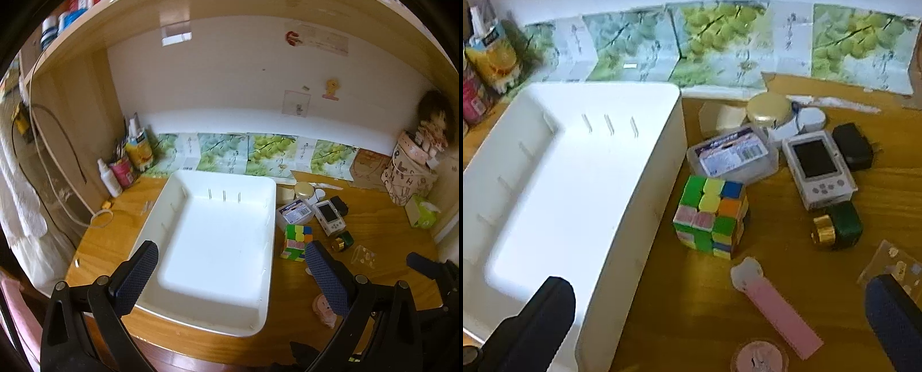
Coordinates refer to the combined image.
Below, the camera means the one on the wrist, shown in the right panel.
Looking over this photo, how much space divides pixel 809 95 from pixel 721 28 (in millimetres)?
166

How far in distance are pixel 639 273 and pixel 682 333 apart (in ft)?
0.230

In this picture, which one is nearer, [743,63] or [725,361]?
[725,361]

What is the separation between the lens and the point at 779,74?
0.478 metres

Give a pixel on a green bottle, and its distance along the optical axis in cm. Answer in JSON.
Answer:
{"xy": [837, 225], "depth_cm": 29.5}

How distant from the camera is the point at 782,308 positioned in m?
0.276

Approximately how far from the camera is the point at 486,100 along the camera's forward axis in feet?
1.861

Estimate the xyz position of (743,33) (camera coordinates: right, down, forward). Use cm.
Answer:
(7.2, -22.7, 47.9)

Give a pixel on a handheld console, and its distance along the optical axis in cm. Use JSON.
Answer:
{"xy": [820, 166], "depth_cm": 34.7}

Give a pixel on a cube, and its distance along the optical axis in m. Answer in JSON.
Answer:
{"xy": [713, 208], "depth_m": 0.306}

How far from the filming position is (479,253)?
0.382 meters

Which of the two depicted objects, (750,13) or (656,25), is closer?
(750,13)

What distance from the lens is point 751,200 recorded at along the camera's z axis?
36.8 cm

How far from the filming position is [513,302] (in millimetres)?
345

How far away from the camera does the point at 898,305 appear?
8.0cm

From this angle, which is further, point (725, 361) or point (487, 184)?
point (487, 184)

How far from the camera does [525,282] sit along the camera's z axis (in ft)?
1.177

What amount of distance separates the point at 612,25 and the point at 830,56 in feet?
1.146

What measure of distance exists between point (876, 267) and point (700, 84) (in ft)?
1.140

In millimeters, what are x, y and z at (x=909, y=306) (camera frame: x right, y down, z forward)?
(58, 34, 78)
